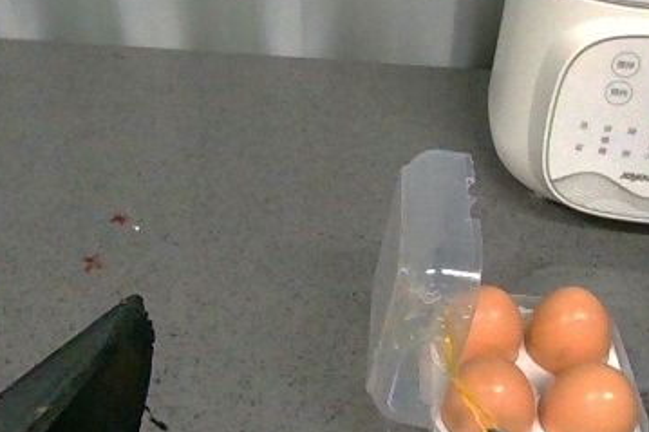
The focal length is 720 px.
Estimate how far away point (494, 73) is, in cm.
54.0
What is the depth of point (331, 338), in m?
0.403
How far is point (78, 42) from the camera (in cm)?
75.0
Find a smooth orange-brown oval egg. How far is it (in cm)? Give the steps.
Pixel: (568, 333)
Endpoints: (526, 330), (610, 330)
Size in pixels = 610 - 526 = 84 px
Physical size ≈ 4.0 cm
Depth = focal length × physical size / size in pixels = 720 × 4.0 / 84 = 34.3 cm
